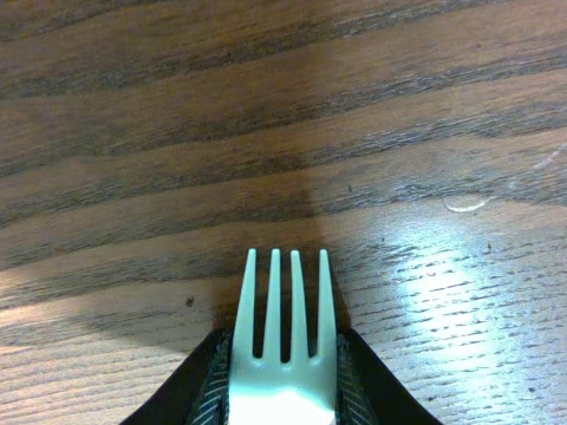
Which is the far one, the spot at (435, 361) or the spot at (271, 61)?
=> the spot at (435, 361)
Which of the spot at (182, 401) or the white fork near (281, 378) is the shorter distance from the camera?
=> the spot at (182, 401)
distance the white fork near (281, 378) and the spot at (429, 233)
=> 45 mm
